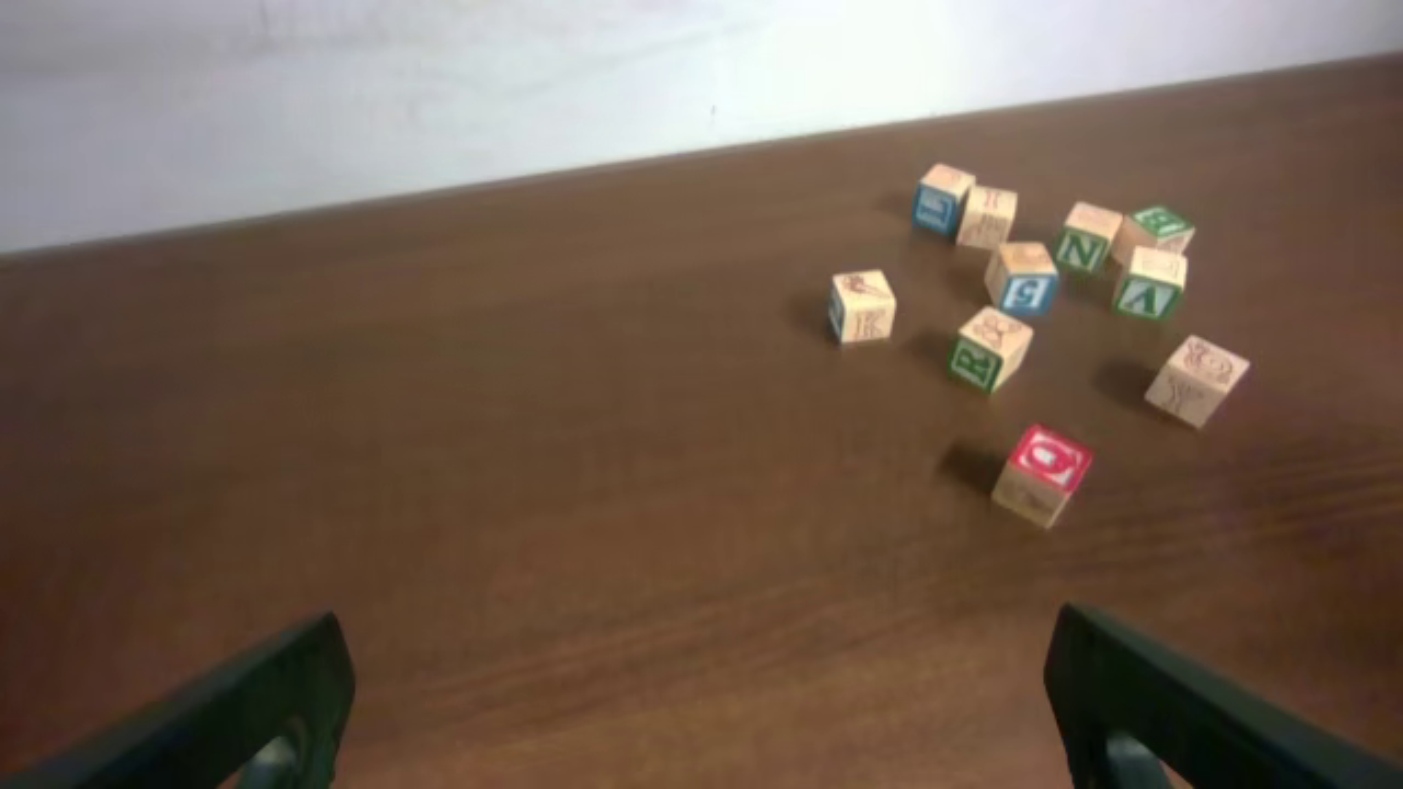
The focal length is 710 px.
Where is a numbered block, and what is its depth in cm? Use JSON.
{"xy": [1200, 373], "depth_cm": 36.1}
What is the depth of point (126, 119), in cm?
47.8
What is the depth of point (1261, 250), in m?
0.47
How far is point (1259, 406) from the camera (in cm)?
38.2
